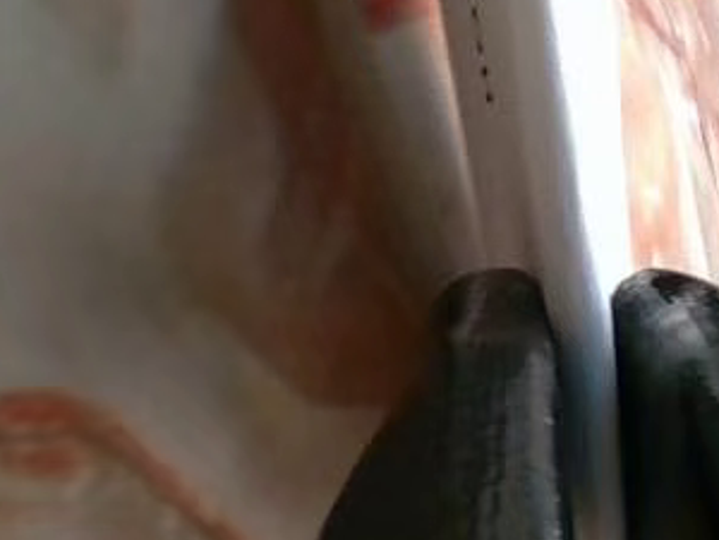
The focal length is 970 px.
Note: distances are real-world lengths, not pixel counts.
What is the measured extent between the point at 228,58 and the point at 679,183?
28.5 cm

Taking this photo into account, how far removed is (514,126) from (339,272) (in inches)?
1.33

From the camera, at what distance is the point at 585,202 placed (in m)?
0.089

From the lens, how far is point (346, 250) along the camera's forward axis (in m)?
0.123

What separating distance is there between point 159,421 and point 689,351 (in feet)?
0.159

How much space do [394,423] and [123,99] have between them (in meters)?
0.043

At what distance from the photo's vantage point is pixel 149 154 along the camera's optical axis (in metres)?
0.099

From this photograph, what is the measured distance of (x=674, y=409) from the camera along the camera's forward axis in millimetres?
71

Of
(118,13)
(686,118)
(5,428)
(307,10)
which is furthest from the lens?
(686,118)

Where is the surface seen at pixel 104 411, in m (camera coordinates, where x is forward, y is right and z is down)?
(0.087, -0.022, 0.013)

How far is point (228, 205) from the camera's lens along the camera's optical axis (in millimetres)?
107

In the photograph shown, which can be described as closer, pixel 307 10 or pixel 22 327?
pixel 22 327

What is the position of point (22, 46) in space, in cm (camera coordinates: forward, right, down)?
(9.0, -2.9, -1.9)

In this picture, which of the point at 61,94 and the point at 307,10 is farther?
the point at 307,10

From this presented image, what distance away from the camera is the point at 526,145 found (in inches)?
3.68

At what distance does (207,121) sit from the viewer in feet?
0.353

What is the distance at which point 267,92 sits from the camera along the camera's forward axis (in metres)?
0.118

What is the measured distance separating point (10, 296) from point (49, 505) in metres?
0.017

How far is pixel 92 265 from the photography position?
0.294 feet

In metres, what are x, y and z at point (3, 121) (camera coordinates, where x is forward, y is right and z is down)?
(0.086, -0.030, -0.012)

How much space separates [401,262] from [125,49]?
0.169 feet

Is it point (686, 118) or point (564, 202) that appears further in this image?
point (686, 118)

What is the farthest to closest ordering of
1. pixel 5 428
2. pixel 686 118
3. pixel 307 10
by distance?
pixel 686 118 > pixel 307 10 > pixel 5 428
